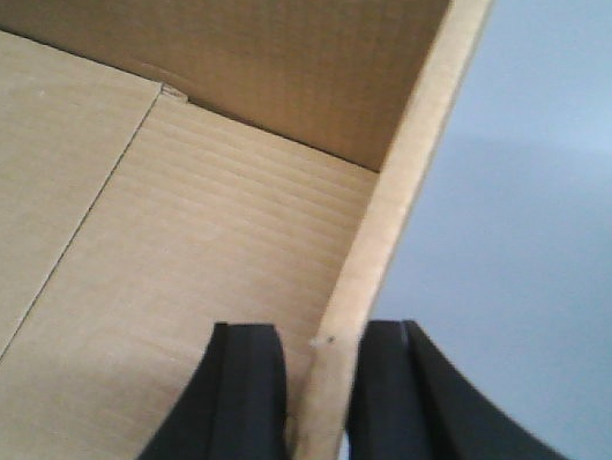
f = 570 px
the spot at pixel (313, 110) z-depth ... 29 cm
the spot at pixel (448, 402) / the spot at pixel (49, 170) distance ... 29 cm
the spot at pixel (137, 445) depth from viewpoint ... 26 cm
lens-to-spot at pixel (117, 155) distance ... 32 cm
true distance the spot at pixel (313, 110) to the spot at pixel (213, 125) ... 7 cm
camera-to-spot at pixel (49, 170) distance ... 31 cm
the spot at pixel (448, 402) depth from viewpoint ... 8 cm
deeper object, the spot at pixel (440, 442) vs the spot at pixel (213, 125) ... The spot at pixel (213, 125)
